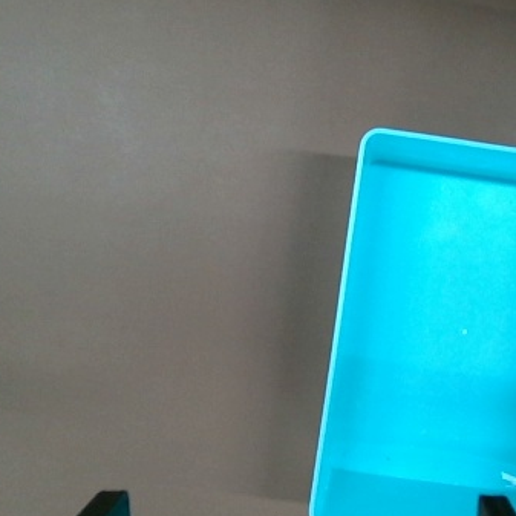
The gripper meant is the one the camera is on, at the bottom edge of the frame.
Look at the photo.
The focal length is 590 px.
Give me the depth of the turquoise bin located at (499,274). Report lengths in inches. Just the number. 22.0
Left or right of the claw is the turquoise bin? right
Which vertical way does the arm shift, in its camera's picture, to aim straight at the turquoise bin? up
